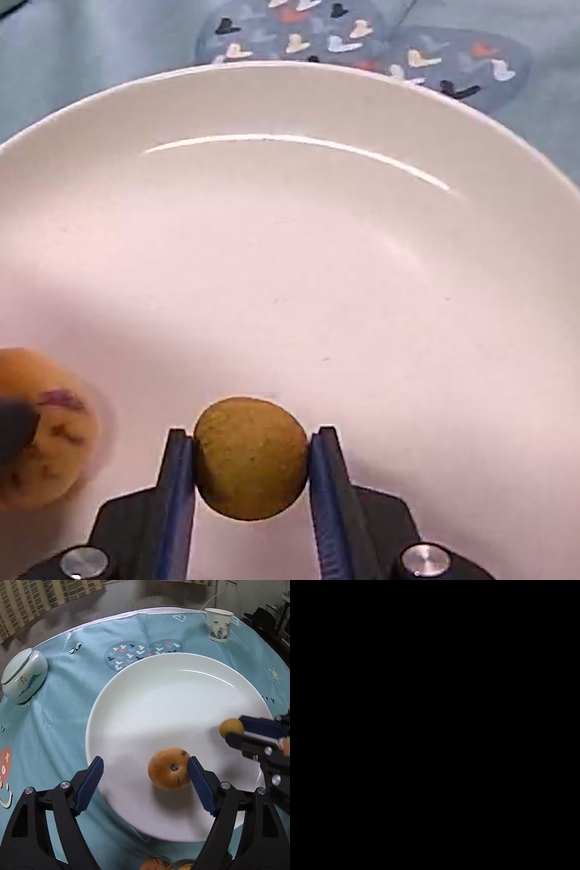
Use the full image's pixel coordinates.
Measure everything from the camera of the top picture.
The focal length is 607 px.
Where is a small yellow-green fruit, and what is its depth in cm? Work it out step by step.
Pixel: (250, 459)
Endpoints: (250, 397), (250, 522)
Size in pixels = 522 - 397 = 125 px
True size ≈ 2.6 cm
Depth = focal length * true size / size in pixels = 607 * 2.6 / 125 = 12.6 cm
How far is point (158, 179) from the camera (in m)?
0.227
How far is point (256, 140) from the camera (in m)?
0.223
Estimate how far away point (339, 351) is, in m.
0.182
